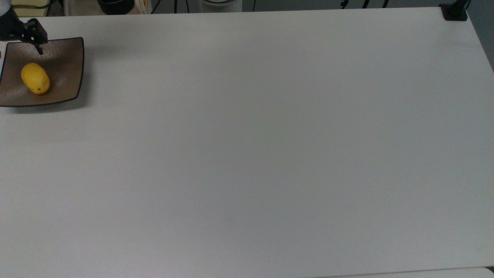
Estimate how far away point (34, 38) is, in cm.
82.4
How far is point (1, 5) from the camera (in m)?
0.681
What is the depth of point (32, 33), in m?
0.815
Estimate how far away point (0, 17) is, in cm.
70.4
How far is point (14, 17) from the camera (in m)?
0.739
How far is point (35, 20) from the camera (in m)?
0.782
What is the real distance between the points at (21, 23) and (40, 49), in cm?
8.5
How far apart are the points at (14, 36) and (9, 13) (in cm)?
7.1
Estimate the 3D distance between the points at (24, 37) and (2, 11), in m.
0.105
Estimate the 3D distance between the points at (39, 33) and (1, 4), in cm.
11.4
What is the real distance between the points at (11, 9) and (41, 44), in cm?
11.6
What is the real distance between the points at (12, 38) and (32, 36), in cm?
5.2
